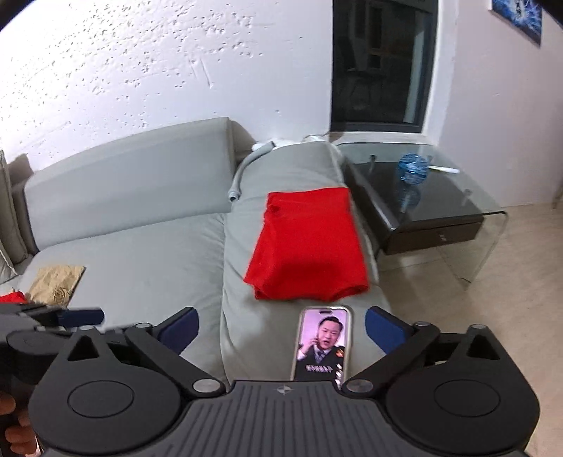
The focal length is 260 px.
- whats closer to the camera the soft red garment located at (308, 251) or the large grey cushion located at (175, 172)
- Closer: the soft red garment
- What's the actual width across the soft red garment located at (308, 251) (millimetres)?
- The soft red garment located at (308, 251): about 201 mm.
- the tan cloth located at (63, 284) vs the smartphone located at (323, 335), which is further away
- The more distant is the tan cloth.
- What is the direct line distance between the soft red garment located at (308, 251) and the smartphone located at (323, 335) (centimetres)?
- Best guess: 15.6 cm.
